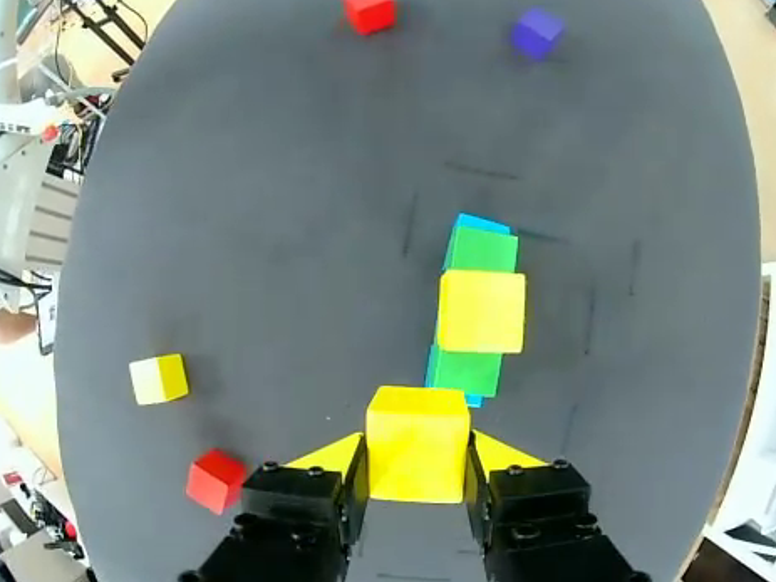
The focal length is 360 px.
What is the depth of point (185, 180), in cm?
21.0
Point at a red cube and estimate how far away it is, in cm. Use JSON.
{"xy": [371, 9], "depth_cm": 19.2}
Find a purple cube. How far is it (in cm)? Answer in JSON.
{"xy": [538, 27], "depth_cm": 19.6}
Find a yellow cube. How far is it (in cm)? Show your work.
Position in the image: (481, 304)
Opposite edges: (440, 309), (523, 313)
Size in the image = sqrt((523 - 440)^2 + (313 - 309)^2) = 83 px
Actual size ≈ 3.2 cm
Distance from the camera = focal length * actual size / size in the image = 360 * 3.2 / 83 = 13.9 cm
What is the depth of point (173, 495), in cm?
20.6
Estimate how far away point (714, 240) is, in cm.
23.2
